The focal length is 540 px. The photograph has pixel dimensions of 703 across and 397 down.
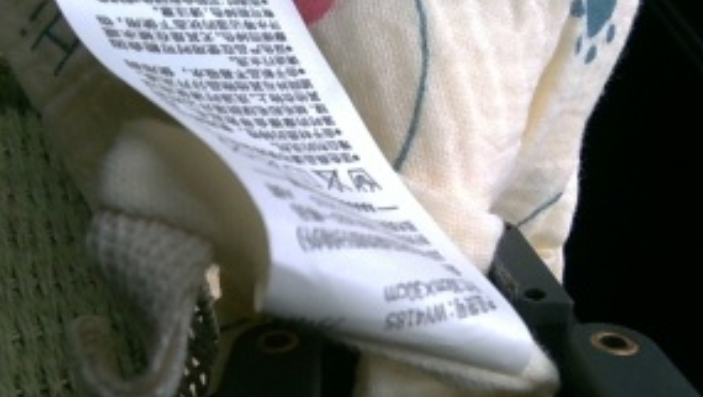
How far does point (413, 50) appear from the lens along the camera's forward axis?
3.56 inches

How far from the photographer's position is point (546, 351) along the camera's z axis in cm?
7.6

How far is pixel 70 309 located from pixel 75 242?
39mm

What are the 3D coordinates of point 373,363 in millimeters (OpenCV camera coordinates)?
(3, 24, 75)

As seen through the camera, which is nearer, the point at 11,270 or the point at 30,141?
the point at 11,270

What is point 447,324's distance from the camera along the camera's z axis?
7.1 centimetres

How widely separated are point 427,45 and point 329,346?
0.052 meters

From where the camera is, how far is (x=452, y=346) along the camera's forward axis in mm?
71

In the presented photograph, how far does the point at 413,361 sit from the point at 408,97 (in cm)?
4.3

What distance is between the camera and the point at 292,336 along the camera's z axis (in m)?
0.076

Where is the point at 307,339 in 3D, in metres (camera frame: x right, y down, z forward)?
(-0.006, 0.020, 0.075)

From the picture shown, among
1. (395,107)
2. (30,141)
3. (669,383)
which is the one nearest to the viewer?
(669,383)

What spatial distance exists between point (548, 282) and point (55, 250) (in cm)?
27.1

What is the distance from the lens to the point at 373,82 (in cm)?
9.0

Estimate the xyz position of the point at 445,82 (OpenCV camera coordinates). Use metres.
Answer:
(0.016, -0.020, 0.091)

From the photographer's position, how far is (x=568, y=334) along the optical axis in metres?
0.075

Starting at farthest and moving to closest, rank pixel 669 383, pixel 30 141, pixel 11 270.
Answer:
pixel 30 141 → pixel 11 270 → pixel 669 383

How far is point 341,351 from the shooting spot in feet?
0.255

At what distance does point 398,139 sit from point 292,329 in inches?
1.41

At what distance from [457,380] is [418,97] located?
1.81 inches

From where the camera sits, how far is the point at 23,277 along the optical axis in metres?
0.264

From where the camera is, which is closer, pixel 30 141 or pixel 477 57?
pixel 477 57
